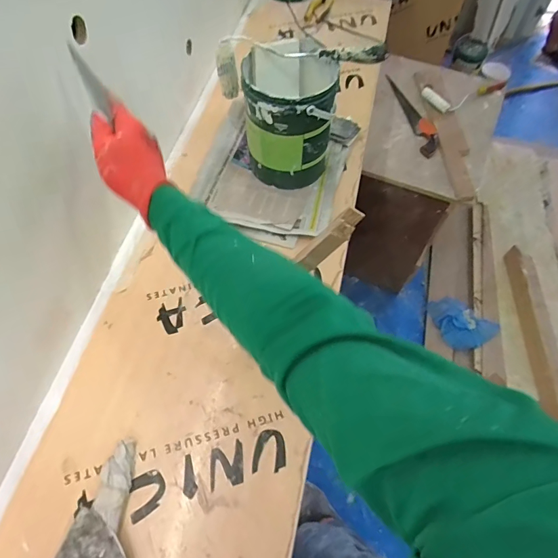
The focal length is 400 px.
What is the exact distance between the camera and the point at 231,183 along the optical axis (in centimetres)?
83.1

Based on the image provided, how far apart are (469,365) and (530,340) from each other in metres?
0.25

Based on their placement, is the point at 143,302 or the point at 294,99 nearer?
the point at 294,99

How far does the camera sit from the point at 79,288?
2.154 ft

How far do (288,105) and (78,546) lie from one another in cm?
69.8

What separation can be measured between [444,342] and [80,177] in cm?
139.8

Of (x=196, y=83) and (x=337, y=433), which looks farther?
(x=196, y=83)

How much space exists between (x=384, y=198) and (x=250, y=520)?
101.2 centimetres

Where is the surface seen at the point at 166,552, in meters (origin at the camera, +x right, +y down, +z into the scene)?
(-0.148, 0.361, 0.523)

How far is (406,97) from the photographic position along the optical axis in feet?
4.45

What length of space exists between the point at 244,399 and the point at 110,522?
0.23 metres

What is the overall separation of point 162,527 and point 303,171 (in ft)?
2.13

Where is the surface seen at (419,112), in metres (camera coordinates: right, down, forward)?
(0.473, -0.562, 1.333)

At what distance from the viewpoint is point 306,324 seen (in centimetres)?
34.4

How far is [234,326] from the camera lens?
399 mm

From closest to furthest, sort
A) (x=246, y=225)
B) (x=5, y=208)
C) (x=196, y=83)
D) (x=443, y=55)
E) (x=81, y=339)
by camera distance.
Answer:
1. (x=5, y=208)
2. (x=81, y=339)
3. (x=246, y=225)
4. (x=196, y=83)
5. (x=443, y=55)

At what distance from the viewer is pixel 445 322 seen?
5.170ft

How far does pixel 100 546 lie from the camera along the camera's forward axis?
50.4cm

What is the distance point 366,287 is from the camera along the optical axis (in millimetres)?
1737

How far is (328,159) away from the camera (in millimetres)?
850

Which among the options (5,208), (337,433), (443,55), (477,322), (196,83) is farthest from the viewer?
(443,55)

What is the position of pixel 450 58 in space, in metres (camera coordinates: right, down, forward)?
(0.958, -1.230, 2.209)
